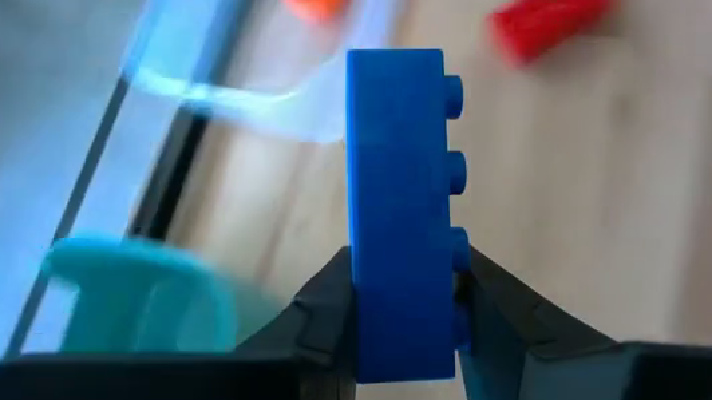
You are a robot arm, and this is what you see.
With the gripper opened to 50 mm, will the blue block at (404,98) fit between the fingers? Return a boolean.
true

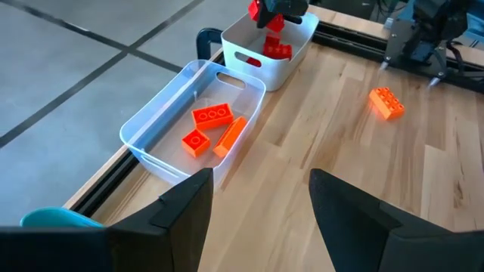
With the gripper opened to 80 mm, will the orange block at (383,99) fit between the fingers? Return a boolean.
true

